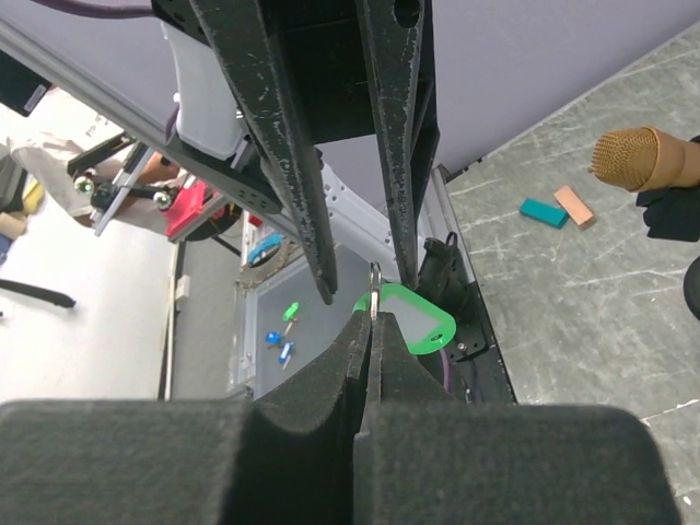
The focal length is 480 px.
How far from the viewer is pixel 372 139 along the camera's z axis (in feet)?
2.82

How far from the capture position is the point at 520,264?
2.284 ft

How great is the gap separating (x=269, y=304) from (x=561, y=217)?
0.65 meters

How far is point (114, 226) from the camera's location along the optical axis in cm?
312.4

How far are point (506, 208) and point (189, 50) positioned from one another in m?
0.56

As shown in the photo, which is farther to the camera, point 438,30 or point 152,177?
point 152,177

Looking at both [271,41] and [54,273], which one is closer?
[271,41]

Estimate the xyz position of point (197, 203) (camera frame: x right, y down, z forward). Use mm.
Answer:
(-451, -175, 1457)

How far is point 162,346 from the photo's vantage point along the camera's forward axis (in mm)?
2937

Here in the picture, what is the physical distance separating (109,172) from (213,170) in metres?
1.02

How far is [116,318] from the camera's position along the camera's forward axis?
280.4 cm

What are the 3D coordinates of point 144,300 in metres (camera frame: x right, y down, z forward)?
(-1.245, 0.230, 3.015)

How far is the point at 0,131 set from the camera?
9.351ft

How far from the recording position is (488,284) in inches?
28.19

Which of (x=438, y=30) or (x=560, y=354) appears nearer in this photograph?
(x=560, y=354)

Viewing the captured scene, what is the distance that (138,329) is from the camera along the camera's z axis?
2.87m

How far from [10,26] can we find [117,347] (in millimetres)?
2362
